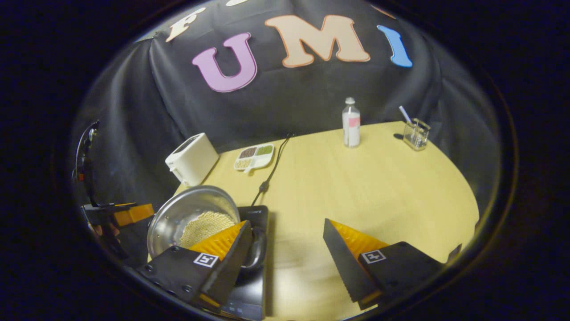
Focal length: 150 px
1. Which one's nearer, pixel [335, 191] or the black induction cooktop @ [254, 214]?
the black induction cooktop @ [254, 214]
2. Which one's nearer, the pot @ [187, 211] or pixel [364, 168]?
the pot @ [187, 211]
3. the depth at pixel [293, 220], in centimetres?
31.4 cm
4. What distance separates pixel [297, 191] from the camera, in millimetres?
387 mm
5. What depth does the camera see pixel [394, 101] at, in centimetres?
47.7 cm
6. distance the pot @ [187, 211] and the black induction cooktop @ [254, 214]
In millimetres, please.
182 mm
